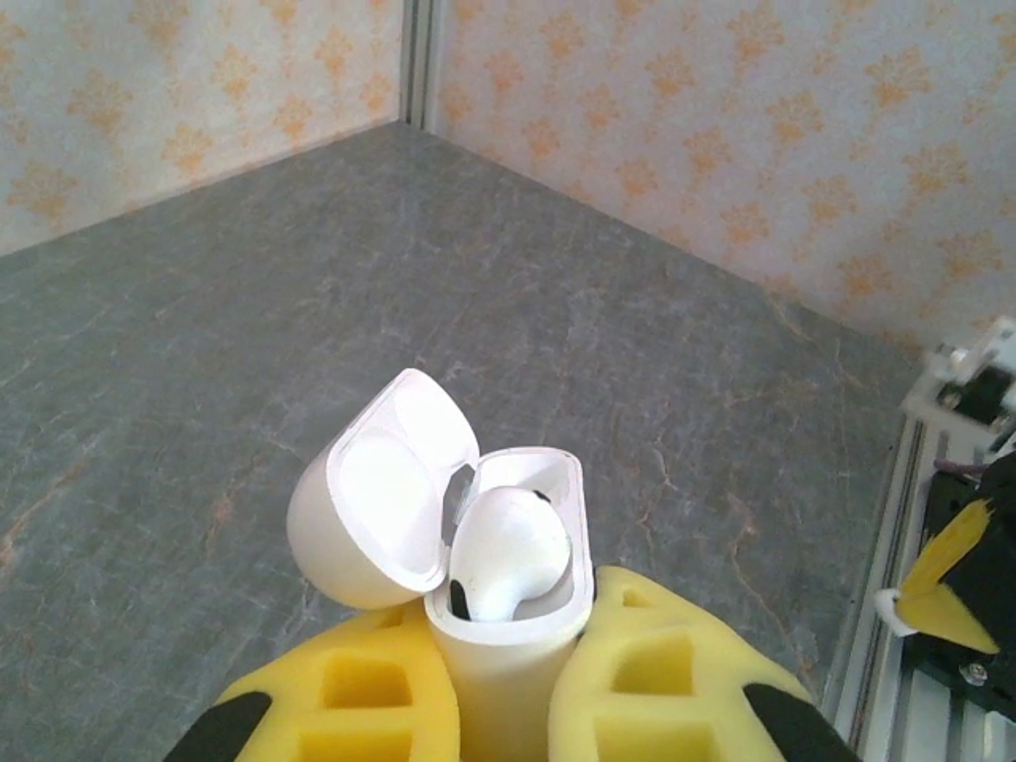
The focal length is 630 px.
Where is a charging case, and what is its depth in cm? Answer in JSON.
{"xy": [365, 519], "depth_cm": 7.2}
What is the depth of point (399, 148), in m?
0.80
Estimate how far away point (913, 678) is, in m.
0.39
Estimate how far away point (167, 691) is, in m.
0.31
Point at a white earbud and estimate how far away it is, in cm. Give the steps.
Location: (513, 543)
Opposite edges: (451, 554), (569, 554)
Size in pixels = 569 - 451 = 118 px
Actual size ≈ 1.5 cm
Depth = focal length · actual size / size in pixels = 630 · 1.5 / 118 = 8.0 cm
